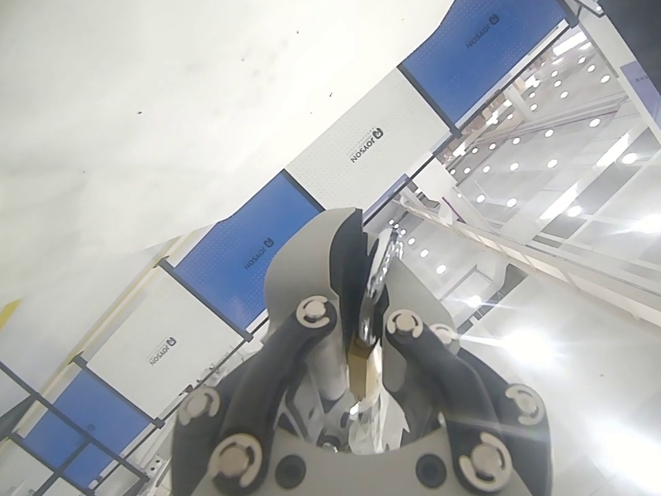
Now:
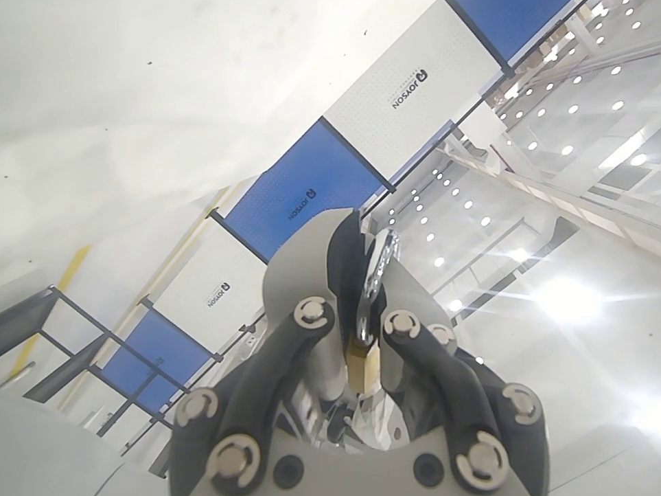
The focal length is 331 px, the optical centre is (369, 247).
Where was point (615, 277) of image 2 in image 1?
[563, 320]
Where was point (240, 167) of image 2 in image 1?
[204, 213]
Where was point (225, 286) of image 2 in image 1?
[171, 341]
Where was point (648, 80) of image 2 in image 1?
[577, 141]
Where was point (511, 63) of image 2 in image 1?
[457, 125]
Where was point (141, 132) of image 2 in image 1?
[117, 175]
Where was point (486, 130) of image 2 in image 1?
[438, 184]
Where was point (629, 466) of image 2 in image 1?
out of view
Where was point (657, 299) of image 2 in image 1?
[603, 340]
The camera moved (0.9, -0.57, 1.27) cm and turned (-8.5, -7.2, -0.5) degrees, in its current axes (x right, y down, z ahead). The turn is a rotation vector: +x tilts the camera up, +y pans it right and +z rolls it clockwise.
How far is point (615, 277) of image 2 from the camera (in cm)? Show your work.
Same point in image 1: (563, 320)
Lens distortion: too large to triangulate
Estimated depth ≈ 491.4 cm
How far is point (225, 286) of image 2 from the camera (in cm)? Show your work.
Same point in image 1: (171, 341)
Lens distortion: small
Corrected for the turn = (171, 341) rotated by (8.5, 7.2, 0.5) degrees = (228, 284)
Parallax in x = 228 − 225 = 3 px, too small to triangulate
Estimated depth ≈ 380.1 cm
